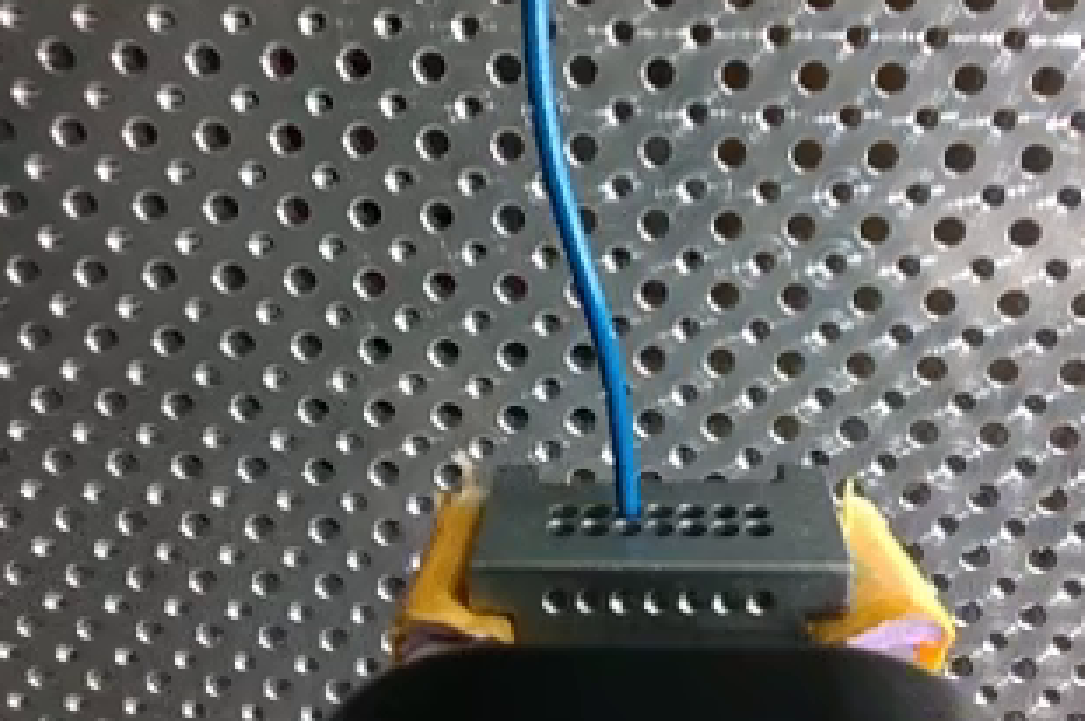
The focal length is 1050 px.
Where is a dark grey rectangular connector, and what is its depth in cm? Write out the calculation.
Position in the image: (726, 568)
Edge pixels: (474, 556), (848, 556)
Size in pixels = 848 - 474 = 374 px
Real size ≈ 4.1 cm
Depth = focal length * real size / size in pixels = 1050 * 4.1 / 374 = 11.5 cm
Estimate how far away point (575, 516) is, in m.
0.122
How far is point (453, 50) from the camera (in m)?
0.276
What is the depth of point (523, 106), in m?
0.280
